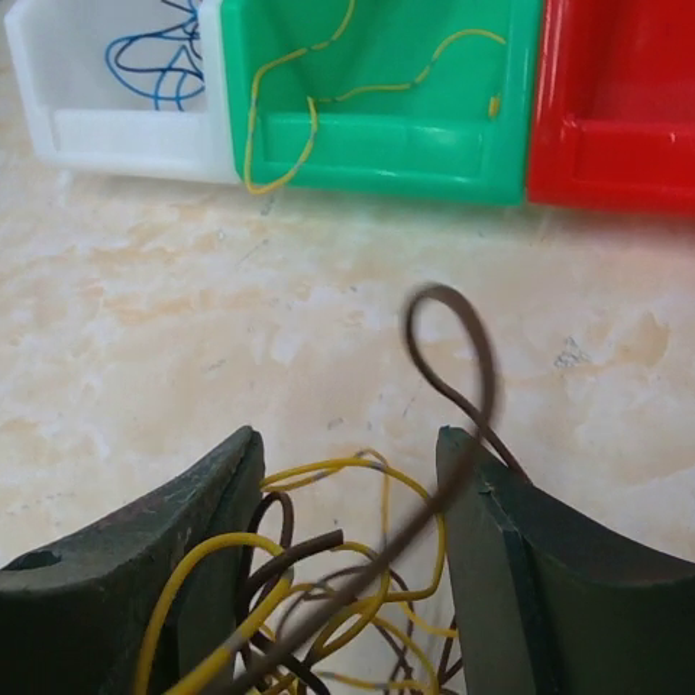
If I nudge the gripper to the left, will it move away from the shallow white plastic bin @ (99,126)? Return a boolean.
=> False
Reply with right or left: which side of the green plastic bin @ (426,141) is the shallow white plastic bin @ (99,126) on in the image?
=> left
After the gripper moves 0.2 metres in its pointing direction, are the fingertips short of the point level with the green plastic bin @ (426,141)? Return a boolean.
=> False
